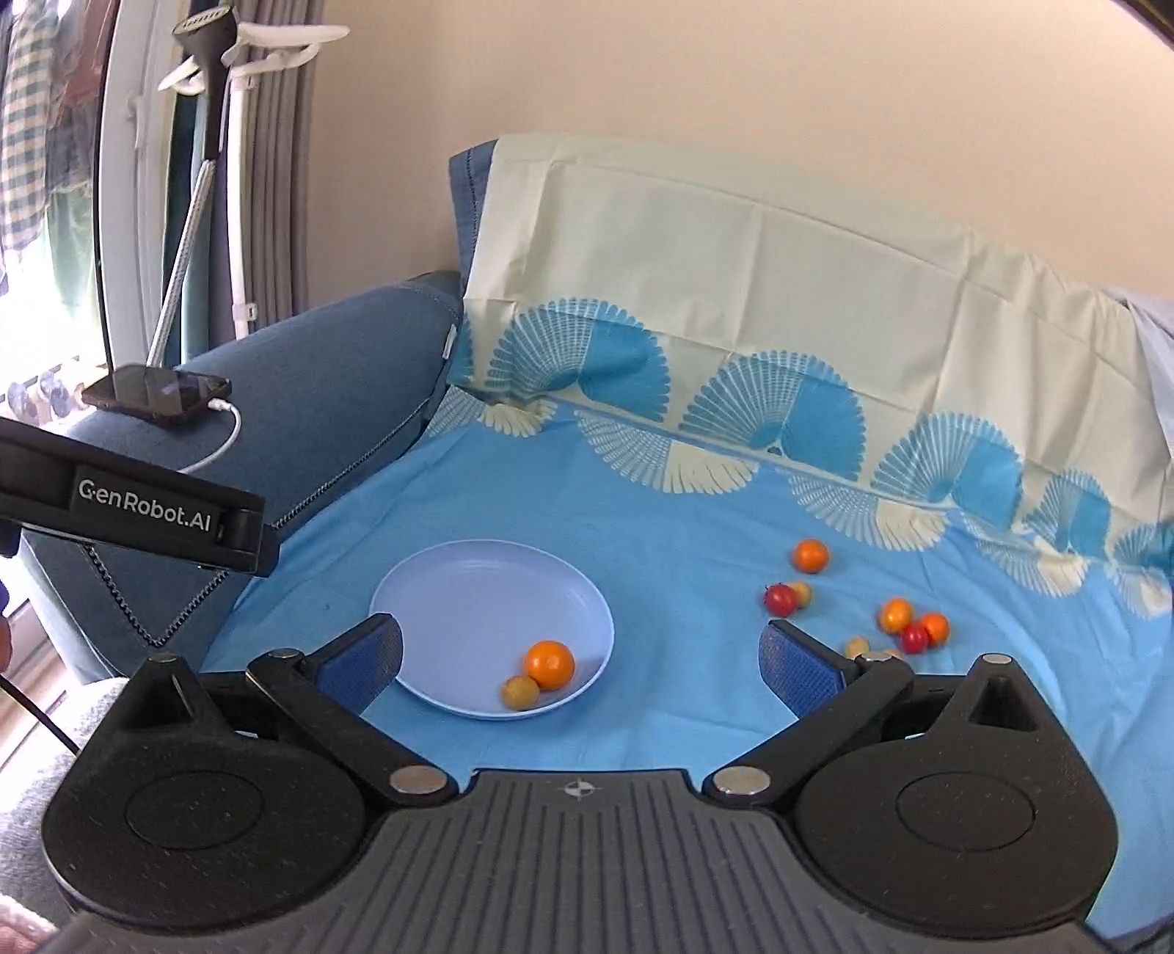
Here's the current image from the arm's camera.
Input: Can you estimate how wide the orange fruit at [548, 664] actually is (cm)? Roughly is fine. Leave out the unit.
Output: 4
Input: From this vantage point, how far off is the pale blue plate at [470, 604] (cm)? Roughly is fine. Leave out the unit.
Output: 45
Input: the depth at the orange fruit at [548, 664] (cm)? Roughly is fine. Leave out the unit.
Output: 38
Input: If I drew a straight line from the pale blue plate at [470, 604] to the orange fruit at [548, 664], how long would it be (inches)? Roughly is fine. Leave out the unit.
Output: 4
